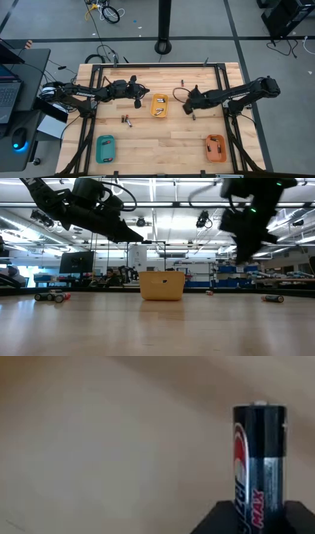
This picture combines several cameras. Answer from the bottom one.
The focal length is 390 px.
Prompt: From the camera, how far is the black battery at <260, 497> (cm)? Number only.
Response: 9.1

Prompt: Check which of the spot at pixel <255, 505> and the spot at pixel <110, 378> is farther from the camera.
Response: spot at pixel <110, 378>

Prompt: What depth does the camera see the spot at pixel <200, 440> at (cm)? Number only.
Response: 19.3

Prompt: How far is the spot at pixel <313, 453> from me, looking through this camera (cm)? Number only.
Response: 18.2

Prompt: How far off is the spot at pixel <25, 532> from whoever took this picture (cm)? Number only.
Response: 20.0

